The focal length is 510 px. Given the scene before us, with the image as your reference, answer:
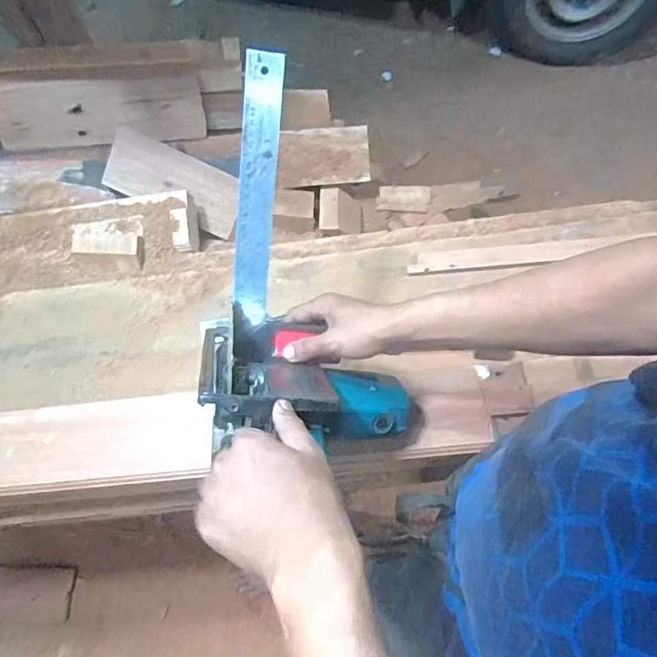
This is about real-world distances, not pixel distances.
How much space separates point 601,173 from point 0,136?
188.5 cm

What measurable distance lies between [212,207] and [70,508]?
22.04 inches

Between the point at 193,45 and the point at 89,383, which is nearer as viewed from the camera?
the point at 89,383

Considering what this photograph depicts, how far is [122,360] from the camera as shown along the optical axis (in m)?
0.808

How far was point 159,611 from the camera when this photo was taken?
124.7 cm

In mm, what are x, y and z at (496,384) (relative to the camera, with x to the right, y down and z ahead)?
(212, 72, 646)

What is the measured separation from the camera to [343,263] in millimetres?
838

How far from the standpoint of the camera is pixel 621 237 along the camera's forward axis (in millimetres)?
831

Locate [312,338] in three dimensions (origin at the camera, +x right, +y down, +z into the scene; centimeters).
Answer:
(-1.7, 1.1, 52.8)

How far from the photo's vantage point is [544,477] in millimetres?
312

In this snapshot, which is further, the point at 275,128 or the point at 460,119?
the point at 460,119

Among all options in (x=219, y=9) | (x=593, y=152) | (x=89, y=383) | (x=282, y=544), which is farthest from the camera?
(x=219, y=9)

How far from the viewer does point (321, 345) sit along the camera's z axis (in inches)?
20.01

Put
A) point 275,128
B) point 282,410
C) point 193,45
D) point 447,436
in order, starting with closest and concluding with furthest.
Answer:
point 282,410
point 275,128
point 447,436
point 193,45

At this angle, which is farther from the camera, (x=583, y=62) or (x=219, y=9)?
(x=219, y=9)

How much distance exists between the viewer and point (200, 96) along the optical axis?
972mm

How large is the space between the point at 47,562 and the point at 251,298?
112.8 centimetres

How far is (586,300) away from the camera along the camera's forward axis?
420mm

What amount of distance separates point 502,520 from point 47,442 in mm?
577

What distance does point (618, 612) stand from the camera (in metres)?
0.217

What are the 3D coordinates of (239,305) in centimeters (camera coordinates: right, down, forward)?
(-9.7, -2.5, 54.9)

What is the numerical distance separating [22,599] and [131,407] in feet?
2.915

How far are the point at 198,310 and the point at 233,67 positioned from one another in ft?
1.665
